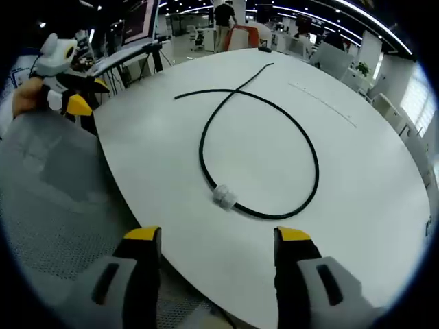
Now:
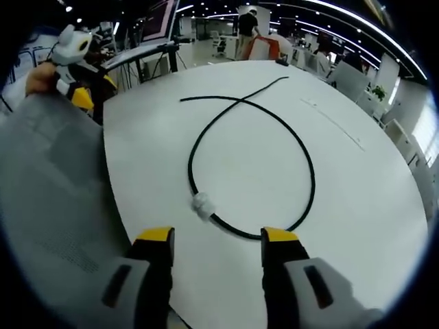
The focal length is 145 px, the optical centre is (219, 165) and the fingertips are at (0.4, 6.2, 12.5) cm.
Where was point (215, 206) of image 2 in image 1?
[236, 196]
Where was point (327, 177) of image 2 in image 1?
[327, 157]
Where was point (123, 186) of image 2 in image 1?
[133, 192]
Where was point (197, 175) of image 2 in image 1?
[211, 169]
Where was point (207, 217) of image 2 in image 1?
[230, 207]
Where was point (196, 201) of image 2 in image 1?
[217, 194]
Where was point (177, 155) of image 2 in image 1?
[185, 153]
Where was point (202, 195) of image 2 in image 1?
[222, 187]
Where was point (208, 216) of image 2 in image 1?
[231, 205]
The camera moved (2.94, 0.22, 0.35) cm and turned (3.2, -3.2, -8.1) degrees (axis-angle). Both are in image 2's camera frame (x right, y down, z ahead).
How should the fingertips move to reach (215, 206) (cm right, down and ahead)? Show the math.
Same point in image 1: (236, 196)
Lens distortion: small
Without the rotation = (236, 196) rotated by (-3.2, 3.2, 8.1) degrees = (239, 208)
Parallax in x = 239 - 215 = 24 px
Pixels from centre = 239 - 219 = 20 px
Depth = (focal length * move right - pixels from centre * move ahead) / parallax = (145 * 2.94 - 20 * 0.35) / 24 = (426.3 - 7) / 24 = 419.3 / 24 = 17.5 cm
Right of the camera: about -0.5 cm
Down from the camera: about 5.1 cm
From the fingertips = (right, down, depth) - fingertips = (-0.5, 5.1, 17.5) - (0.4, 6.2, 12.5) = (-0.9, -1.1, 5.0) cm
Between the fingers? no
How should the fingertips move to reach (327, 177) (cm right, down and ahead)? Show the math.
Same point in image 1: (327, 157)
Lens distortion: too large to triangulate
Estimated depth: about 21.3 cm
Right of the camera: about 20.2 cm
Down from the camera: about 2.4 cm
From the fingertips = (right, down, depth) - fingertips = (20.2, 2.4, 21.3) - (0.4, 6.2, 12.5) = (19.8, -3.8, 8.8) cm
Between the fingers? no
